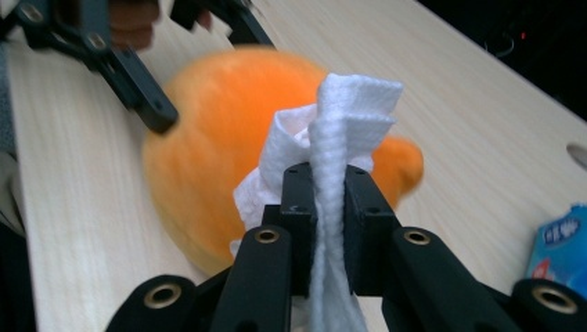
Going straight from the surface at (205, 91) to the surface at (176, 266) covers 4.3 inches.
The range from the camera to the surface at (24, 105) is 8.8 inches.
When the surface at (213, 291) and the surface at (54, 47) are compared by distance to the camera, the closer is the surface at (213, 291).
